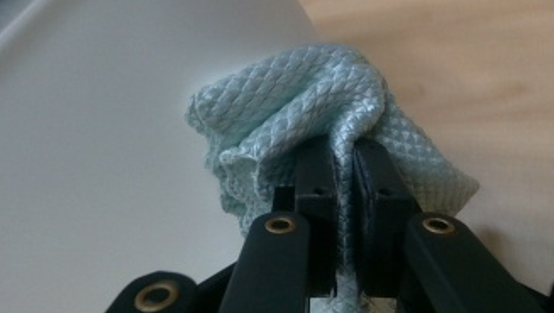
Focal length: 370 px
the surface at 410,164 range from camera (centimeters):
10.2
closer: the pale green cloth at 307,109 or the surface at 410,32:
pale green cloth at 307,109
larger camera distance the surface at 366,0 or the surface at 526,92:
surface at 366,0
